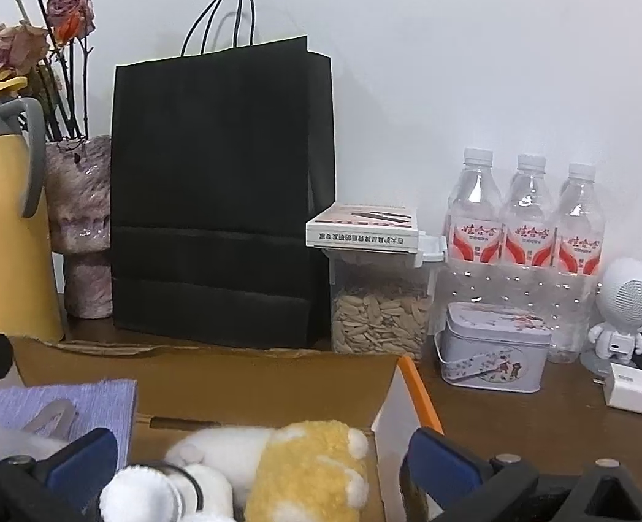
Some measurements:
range to pixel <271, 449> - 22 centimetres
camera depth of pixel <583, 460> - 30 centimetres
farther object (pixel <524, 385> | pixel <248, 475>) - Pixel <524, 385>
farther from viewpoint pixel <81, 209> vs pixel <270, 57> - Pixel <81, 209>
estimated depth of pixel <358, 172> - 54 centimetres
pixel <248, 475> → pixel <358, 172> length - 40 centimetres
